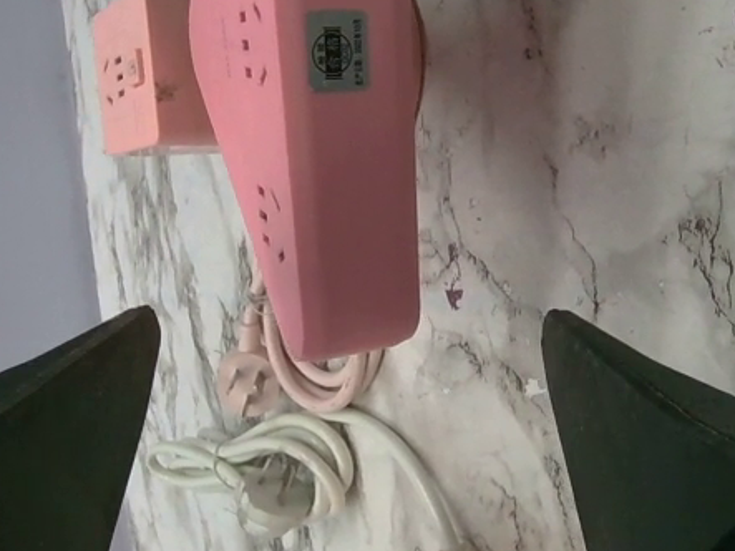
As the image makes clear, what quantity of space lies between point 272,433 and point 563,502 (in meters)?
0.165

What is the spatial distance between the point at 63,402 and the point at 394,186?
73mm

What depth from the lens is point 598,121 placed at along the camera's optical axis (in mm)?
191

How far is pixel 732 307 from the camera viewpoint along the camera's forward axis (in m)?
0.168

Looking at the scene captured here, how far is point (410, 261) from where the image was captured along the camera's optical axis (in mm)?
142

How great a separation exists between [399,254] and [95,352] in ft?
0.206

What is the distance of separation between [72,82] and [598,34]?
58.4 cm

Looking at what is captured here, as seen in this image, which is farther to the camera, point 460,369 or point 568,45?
point 460,369

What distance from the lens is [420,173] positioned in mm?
255

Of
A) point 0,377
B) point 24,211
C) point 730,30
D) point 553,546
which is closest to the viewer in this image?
point 0,377

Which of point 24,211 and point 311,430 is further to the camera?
point 24,211

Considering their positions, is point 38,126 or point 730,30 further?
point 38,126

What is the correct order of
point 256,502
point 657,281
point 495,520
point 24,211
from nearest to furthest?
1. point 657,281
2. point 495,520
3. point 256,502
4. point 24,211

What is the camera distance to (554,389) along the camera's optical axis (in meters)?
0.142

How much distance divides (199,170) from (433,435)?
240 millimetres

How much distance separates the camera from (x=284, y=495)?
31.4 cm

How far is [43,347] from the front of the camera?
0.633 metres

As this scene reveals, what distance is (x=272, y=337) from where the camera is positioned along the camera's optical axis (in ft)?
1.119

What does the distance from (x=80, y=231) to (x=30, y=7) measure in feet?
0.737

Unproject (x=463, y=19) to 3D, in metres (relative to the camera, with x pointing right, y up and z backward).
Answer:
(0.034, 0.091, -0.226)

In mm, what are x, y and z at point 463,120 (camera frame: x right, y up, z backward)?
(35, 56, -233)

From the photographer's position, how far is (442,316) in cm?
25.6

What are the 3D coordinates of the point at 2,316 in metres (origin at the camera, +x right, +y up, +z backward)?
(-0.341, -0.037, -0.611)
